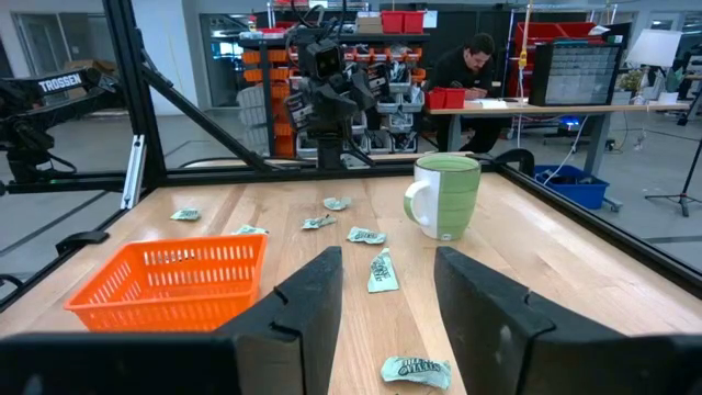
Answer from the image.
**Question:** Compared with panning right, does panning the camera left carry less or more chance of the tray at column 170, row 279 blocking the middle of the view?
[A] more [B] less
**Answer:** [A] more

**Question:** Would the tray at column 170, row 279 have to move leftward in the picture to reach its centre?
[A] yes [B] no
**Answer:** [B] no

